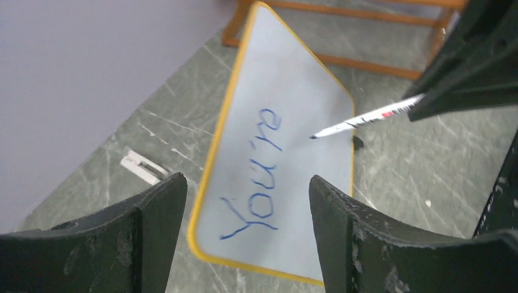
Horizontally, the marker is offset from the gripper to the right.
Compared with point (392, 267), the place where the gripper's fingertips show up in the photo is higher.
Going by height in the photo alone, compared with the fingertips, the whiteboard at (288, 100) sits higher.
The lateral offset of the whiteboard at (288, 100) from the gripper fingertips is 2 inches to the right.
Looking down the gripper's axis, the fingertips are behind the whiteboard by 8 inches.
